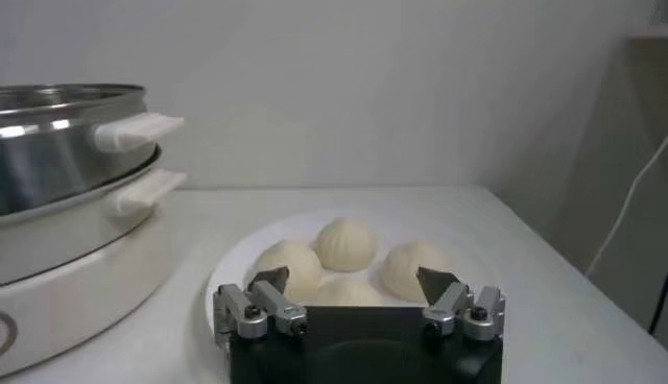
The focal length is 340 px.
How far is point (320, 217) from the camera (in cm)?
51.7
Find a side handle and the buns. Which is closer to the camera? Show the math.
Side handle: at (138, 129), depth ≈ 28.9 cm
Buns: at (344, 244), depth ≈ 40.2 cm
Comparison: 28.9 < 40.2
Closer to the camera: side handle
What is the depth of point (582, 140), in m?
0.630
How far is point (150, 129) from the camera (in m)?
0.299
